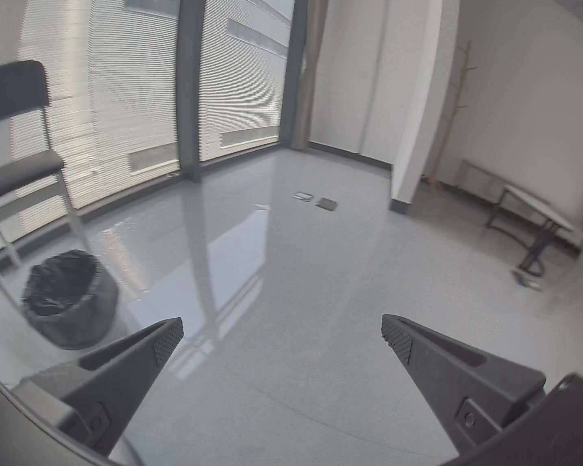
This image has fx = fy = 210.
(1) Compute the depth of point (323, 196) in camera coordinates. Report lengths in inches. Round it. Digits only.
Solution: 58
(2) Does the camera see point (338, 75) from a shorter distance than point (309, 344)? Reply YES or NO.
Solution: NO.
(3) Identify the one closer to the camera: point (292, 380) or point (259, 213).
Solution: point (292, 380)
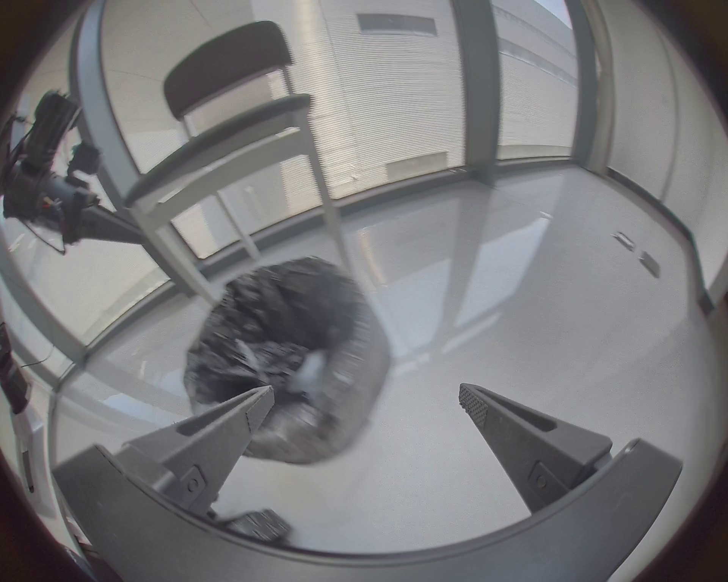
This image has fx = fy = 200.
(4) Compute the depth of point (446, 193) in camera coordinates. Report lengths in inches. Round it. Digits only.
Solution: 33
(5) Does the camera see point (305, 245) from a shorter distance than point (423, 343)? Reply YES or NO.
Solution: NO.
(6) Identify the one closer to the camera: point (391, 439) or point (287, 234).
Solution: point (391, 439)
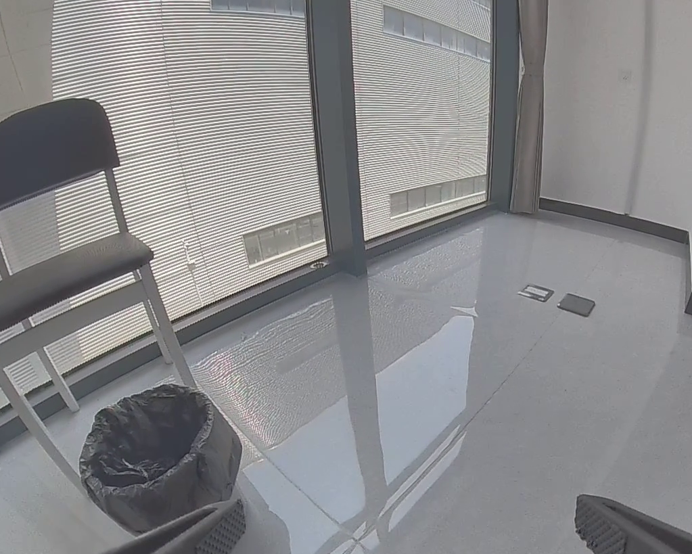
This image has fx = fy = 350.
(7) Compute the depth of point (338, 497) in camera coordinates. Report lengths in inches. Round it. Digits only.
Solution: 23
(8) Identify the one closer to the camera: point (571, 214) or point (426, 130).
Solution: point (426, 130)
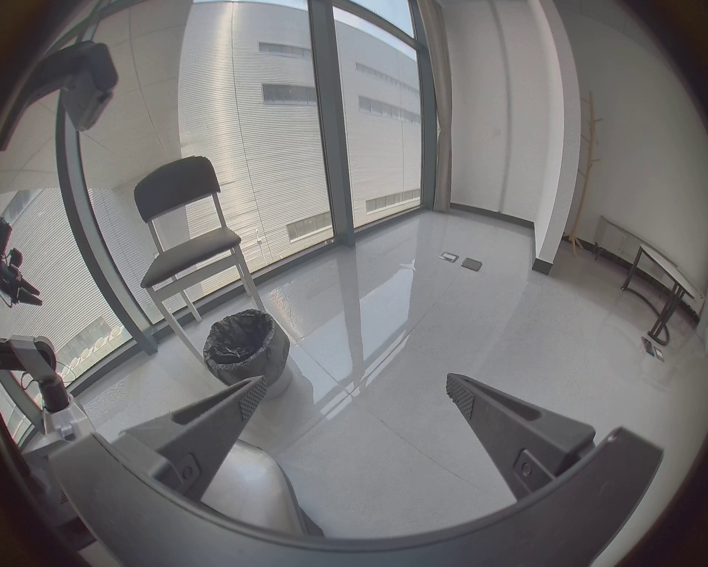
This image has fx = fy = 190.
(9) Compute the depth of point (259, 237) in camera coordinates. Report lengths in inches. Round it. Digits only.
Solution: 44
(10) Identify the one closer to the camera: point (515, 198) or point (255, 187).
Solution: point (255, 187)
